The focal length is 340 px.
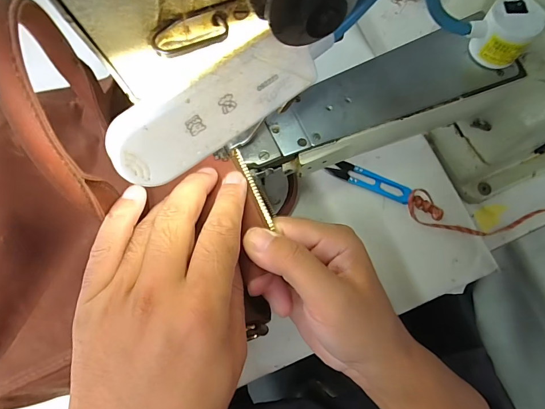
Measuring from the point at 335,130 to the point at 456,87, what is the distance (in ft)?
0.314

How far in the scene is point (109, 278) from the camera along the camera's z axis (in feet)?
0.561

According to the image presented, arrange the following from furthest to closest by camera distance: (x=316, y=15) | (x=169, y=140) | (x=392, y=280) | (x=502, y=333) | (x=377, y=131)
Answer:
(x=502, y=333), (x=392, y=280), (x=377, y=131), (x=169, y=140), (x=316, y=15)

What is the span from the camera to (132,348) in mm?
151

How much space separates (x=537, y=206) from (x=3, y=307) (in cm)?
50.3

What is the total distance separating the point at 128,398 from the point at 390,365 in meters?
0.149

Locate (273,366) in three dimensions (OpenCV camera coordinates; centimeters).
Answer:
(0.2, 15.2, 31.5)

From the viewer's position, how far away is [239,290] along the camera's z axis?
19.4cm

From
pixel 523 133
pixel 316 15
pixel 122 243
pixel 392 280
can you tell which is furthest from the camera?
pixel 392 280

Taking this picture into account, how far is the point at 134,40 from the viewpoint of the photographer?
107 millimetres

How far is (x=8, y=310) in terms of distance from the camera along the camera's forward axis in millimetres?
235

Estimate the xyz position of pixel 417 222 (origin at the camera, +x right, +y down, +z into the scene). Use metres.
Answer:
(0.150, 0.019, 0.347)

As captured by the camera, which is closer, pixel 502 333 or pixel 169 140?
pixel 169 140

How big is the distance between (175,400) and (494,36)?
11.37 inches

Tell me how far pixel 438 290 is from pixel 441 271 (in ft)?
0.061

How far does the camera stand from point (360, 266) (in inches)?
8.24

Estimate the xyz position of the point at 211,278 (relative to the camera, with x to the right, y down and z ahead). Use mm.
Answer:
(-29, 36, 165)

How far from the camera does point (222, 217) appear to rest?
0.616 ft

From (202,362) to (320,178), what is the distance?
0.255m

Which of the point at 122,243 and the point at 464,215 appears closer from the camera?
the point at 122,243

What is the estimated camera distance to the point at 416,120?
25.1 centimetres

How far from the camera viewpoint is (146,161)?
115mm

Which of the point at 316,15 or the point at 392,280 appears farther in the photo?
the point at 392,280
